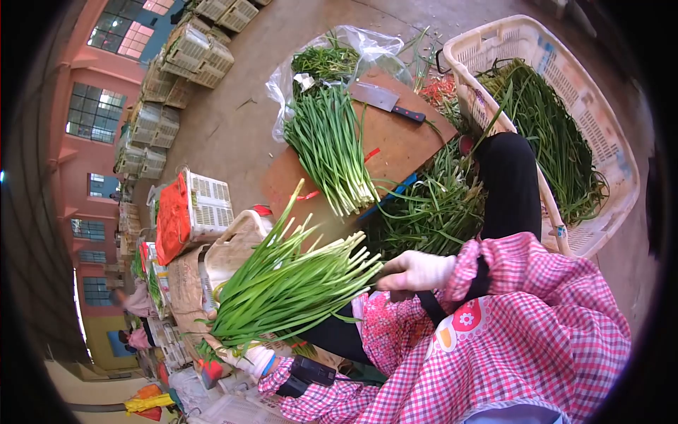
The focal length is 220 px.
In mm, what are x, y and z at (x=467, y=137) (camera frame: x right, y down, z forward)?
(519, -267, 683)

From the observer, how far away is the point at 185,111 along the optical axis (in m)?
2.301

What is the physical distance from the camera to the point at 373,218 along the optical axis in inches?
27.79

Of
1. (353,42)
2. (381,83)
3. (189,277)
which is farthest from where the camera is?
(189,277)

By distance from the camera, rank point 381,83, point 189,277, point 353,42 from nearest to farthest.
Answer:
point 381,83, point 353,42, point 189,277

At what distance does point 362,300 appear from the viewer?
0.469 m

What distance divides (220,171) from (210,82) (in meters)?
1.107

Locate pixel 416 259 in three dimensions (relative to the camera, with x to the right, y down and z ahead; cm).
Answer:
(13.2, 8.2, 31.3)

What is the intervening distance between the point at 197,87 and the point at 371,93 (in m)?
2.499

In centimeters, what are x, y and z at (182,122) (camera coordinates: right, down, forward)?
(-203.3, -115.3, 228.4)

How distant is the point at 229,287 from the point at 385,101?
606 millimetres

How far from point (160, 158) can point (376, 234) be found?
3.520m

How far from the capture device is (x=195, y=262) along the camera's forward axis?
1027 millimetres

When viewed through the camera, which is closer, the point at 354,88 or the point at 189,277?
the point at 354,88

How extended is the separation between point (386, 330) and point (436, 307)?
12.2 cm

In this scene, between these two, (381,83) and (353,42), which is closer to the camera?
(381,83)

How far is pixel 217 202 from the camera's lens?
4.228 ft

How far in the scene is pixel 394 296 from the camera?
354 mm

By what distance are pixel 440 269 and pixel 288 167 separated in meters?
0.608

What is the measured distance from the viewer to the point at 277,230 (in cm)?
33.9

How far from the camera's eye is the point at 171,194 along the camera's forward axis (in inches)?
49.10

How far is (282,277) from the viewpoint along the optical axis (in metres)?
0.303

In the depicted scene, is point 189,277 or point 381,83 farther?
point 189,277
